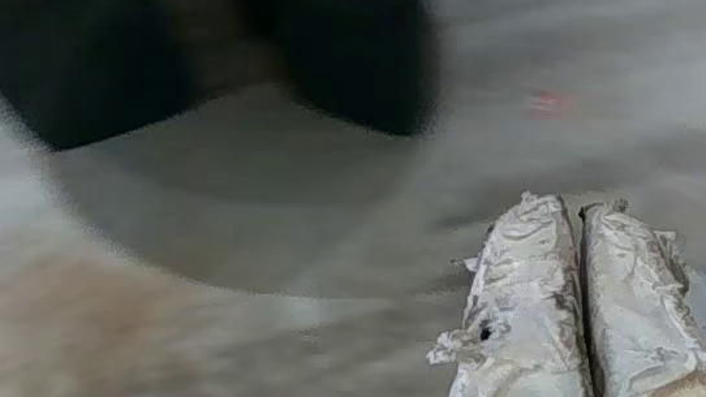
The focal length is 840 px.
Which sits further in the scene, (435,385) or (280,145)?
(280,145)

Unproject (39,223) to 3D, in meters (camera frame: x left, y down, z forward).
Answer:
(0.401, 0.037, 1.174)

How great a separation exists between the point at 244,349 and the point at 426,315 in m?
0.204

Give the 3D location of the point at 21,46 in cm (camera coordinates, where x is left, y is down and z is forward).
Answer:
(40.9, -18.6, 116.0)

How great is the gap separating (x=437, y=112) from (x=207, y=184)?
0.330 meters

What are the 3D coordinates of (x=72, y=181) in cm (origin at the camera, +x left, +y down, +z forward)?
(37.6, -1.8, 123.0)

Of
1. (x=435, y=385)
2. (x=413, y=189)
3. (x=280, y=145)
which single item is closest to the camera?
(x=435, y=385)

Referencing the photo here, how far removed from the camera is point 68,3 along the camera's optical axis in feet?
3.699

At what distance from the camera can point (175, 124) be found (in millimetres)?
1290

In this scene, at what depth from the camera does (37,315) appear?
3.431ft

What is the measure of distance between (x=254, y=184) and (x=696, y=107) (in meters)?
0.615

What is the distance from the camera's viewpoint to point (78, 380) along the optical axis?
3.149 ft

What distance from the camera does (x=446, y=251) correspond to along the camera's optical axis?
0.998 meters

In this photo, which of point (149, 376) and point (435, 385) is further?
point (149, 376)

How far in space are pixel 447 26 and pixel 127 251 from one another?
0.614 m

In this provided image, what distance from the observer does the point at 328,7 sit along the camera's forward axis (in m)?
1.089

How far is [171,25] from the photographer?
122.8 centimetres

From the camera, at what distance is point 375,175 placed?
3.702 feet

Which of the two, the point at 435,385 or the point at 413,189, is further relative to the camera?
the point at 413,189

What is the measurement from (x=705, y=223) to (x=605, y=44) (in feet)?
1.344

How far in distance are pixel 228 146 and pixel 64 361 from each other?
383 mm

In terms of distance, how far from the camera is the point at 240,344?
0.953 meters

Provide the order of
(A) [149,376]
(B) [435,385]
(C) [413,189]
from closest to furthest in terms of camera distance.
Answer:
(B) [435,385] < (A) [149,376] < (C) [413,189]
